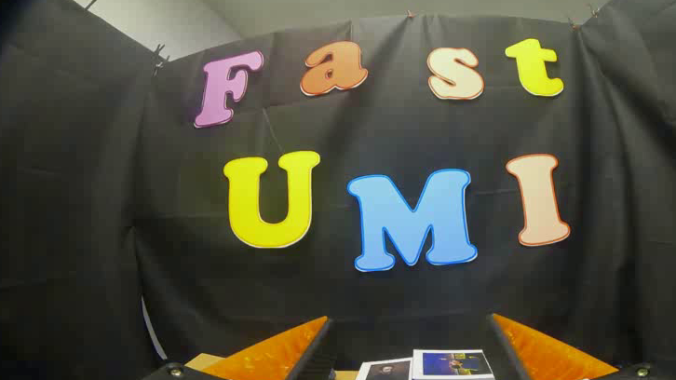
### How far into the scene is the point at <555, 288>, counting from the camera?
70.6 centimeters

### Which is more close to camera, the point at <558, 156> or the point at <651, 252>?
The point at <651, 252>

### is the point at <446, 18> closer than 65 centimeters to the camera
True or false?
False

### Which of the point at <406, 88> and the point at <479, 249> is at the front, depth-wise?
The point at <479, 249>

